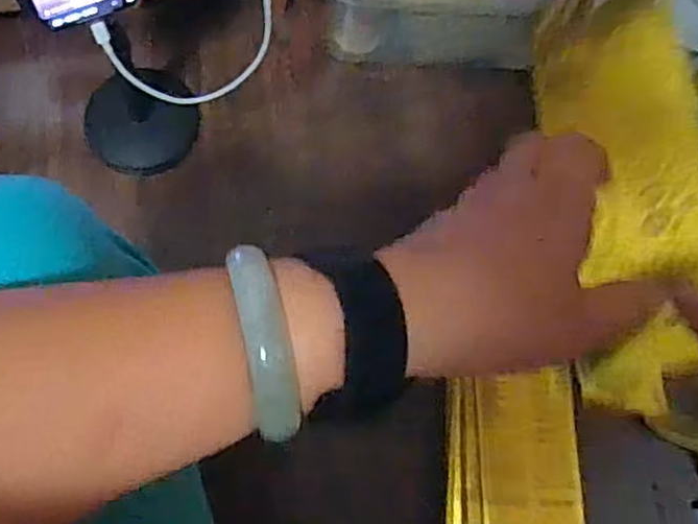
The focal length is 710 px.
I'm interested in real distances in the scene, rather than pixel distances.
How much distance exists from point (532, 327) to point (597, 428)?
446 millimetres

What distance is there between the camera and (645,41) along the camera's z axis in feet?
1.551

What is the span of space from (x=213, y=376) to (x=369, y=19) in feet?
1.944

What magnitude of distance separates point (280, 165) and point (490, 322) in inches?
19.44

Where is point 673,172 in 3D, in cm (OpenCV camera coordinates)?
(18.0, -5.2, 44.1)

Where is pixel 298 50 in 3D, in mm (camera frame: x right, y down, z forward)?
(-56, -224, 751)

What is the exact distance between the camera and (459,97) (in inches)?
29.38

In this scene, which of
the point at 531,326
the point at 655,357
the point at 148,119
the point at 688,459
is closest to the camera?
the point at 531,326

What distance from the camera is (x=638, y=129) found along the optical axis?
46.2 cm

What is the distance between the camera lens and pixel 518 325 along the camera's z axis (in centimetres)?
27.4

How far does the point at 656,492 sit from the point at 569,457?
2.69 inches

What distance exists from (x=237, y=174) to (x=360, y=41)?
0.620 feet

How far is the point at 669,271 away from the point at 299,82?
43.5cm

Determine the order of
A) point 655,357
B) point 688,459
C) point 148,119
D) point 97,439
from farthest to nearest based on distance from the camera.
1. point 148,119
2. point 688,459
3. point 655,357
4. point 97,439

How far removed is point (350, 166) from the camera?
0.740 m

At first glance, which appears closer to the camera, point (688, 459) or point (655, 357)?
point (655, 357)

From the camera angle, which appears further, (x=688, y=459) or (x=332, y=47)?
(x=332, y=47)

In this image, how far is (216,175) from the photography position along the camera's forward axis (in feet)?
2.369

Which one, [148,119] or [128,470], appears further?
[148,119]

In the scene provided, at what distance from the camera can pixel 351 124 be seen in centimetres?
74.8

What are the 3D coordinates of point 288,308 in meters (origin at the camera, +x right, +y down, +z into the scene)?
(-0.021, 0.015, 0.235)

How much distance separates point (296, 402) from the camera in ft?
0.795

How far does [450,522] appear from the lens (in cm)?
65.3
